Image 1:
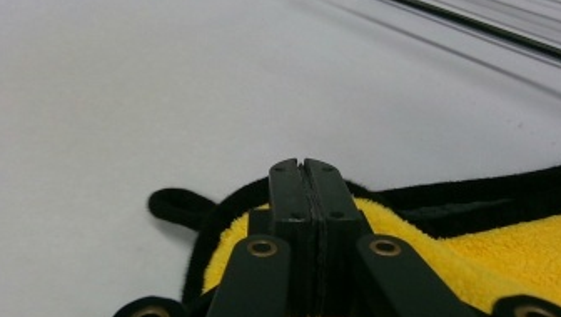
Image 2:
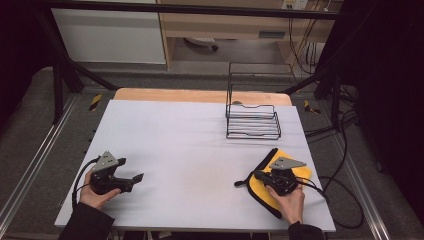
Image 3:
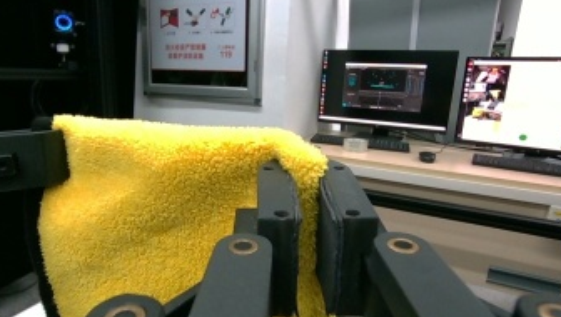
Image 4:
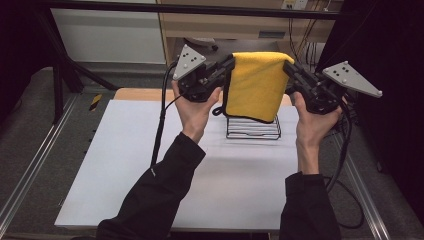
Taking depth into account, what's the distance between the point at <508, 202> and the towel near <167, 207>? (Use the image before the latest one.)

52.2 in.

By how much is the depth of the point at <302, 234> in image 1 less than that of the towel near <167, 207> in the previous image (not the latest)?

2.2 in.

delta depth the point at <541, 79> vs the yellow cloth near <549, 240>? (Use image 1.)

2.6 in.

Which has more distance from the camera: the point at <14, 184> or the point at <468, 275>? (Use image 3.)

The point at <468, 275>.

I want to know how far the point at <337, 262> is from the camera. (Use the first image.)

3.2 in.

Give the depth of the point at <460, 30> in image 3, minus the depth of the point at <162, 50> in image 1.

58.6 in.

